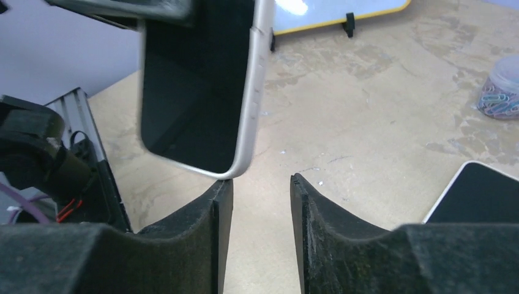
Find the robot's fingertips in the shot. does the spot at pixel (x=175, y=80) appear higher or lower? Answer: higher
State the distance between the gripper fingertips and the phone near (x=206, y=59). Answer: 6.8cm
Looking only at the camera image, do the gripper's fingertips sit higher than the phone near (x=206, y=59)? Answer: no
